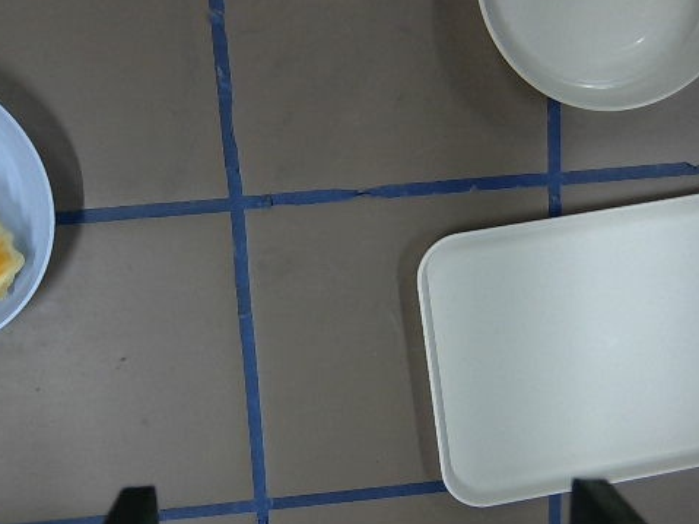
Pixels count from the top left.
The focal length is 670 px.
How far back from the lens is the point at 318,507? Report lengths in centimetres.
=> 54.4
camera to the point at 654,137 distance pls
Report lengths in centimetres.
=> 52.1
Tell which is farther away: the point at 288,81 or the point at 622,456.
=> point at 622,456
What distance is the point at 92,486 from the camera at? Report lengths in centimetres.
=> 51.7
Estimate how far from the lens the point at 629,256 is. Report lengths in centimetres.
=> 53.4
